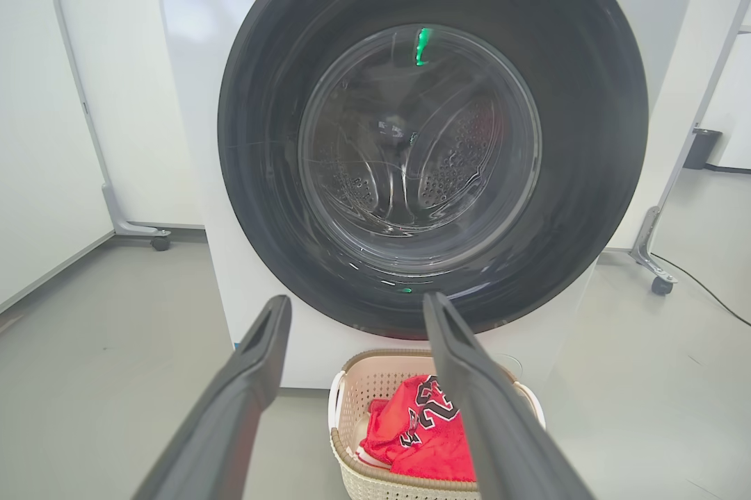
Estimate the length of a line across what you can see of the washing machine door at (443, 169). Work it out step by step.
True size ~ 47.1 cm
Endpoints: (222, 169), (639, 169)
Size in the image = 639 - 222 = 417 px
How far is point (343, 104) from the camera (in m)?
0.430
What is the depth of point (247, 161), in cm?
42.7
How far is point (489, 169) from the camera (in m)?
0.448
